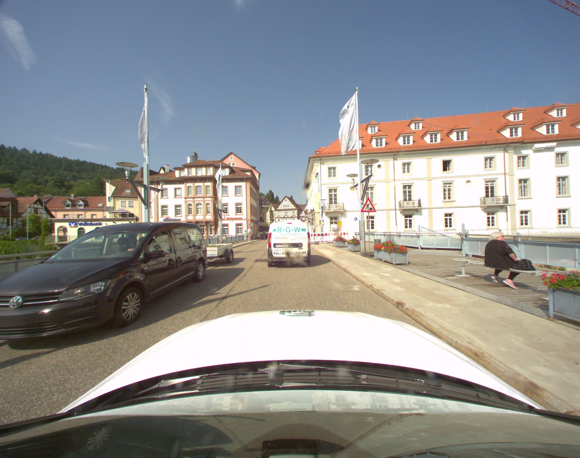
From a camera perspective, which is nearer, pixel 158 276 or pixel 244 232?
pixel 158 276

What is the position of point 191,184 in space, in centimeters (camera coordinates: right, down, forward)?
(-1721, -716, 3636)

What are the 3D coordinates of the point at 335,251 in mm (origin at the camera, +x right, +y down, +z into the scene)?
(2539, 1457, 13245)

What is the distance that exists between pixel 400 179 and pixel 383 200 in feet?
10.5

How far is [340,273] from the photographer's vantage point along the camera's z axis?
7435 mm

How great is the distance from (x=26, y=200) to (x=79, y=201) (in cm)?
1375

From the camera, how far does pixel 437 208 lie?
25.8 meters

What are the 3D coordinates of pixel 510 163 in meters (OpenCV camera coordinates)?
(24.64, -7.23, 24.65)

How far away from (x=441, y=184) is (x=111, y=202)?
65.5 metres

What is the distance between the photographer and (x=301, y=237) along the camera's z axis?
857 centimetres

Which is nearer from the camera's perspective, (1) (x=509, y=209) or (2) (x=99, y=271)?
(2) (x=99, y=271)

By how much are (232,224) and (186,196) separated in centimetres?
890

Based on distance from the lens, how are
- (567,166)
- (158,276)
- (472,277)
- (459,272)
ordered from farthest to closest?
(567,166) > (459,272) > (472,277) > (158,276)

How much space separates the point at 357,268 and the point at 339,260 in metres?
2.00

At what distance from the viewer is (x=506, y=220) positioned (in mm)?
24659

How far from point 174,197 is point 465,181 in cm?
4233

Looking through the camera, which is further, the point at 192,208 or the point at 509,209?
the point at 192,208

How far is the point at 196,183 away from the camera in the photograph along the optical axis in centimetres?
3634

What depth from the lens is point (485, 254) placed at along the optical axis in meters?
5.15

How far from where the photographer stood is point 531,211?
24666 millimetres

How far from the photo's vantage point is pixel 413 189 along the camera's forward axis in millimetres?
26207

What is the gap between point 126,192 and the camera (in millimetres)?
49553

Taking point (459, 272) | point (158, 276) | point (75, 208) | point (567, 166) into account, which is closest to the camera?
point (158, 276)
